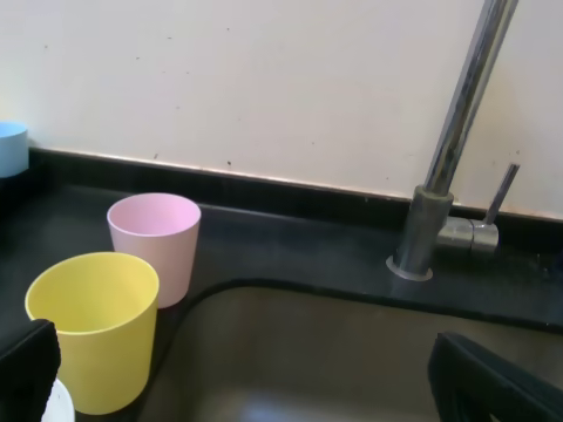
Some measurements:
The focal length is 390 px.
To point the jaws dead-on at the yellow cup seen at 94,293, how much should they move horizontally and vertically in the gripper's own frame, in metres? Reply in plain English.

In gripper coordinates, pointing the fingers straight at the yellow cup seen at 94,293 calls for a shift of 0.109 metres left and 0.100 metres down.

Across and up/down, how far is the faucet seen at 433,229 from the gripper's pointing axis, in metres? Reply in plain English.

The in-plane displacement from the gripper axis to the faucet seen at 433,229 amounts to 0.177 metres right and 0.117 metres down.

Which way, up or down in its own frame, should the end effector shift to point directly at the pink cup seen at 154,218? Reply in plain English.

In the gripper frame, pointing straight at the pink cup seen at 154,218 requires the gripper to move down.

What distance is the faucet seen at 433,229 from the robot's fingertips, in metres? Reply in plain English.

The fingertips are 0.332 metres from the faucet seen at 433,229.

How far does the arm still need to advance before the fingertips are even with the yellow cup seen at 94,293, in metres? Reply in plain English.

Roughly 0.133 metres ahead of the tips.

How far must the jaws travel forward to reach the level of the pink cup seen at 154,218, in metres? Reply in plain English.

0.235 metres ahead.

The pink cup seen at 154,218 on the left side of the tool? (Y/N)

Y

